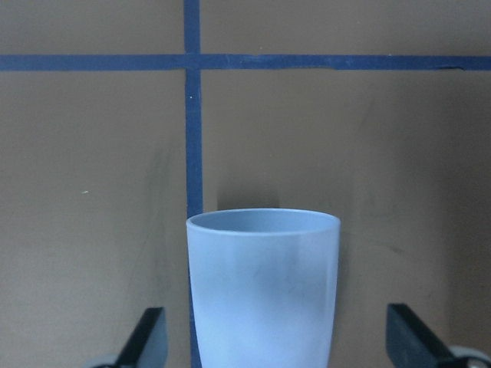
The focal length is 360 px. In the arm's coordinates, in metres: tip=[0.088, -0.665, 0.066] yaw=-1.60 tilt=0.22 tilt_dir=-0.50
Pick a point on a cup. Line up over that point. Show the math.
Cup: pixel (263, 264)
Going straight down, the gripper lands at: (273, 313)
Error right in the image ≈ -0.006 m
Error up in the image ≈ 0.024 m
Image right, in the arm's axes = (cos(yaw), sin(yaw)) = (cos(-1.60), sin(-1.60)) = (-0.029, -1.000)
Image up, in the arm's axes = (-sin(yaw), cos(yaw)) = (1.000, -0.029)
Move = error right × image right + error up × image up = -0.006 × (-0.029, -1.000) + 0.024 × (1.000, -0.029) = (0.024, 0.005) m
New position = tip + move = (0.088, -0.665) + (0.024, 0.005) = (0.112, -0.660) m
Length of the move = √(0.024² + 0.005²) = 0.025 m
Lined up before the move (within 0.02 m)? 0.025 ≥ 0.02, so no
